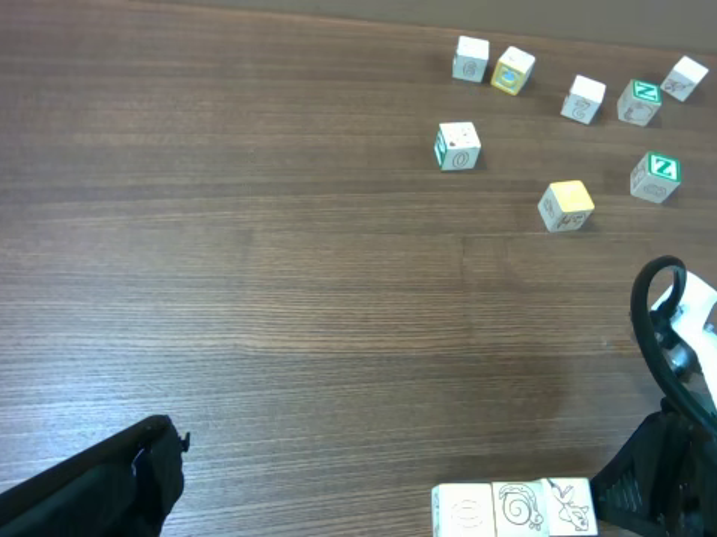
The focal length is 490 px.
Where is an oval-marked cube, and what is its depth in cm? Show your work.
Location: (656, 173)
Opposite edges: (655, 152), (655, 202)
Apparent size = 202 - 152 = 50 px
Physical size ≈ 4.4 cm
Depth = focal length * physical size / apparent size = 490 * 4.4 / 50 = 43.1 cm
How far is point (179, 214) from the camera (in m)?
0.369
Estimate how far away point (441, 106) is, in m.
0.470
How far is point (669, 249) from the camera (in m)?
0.420
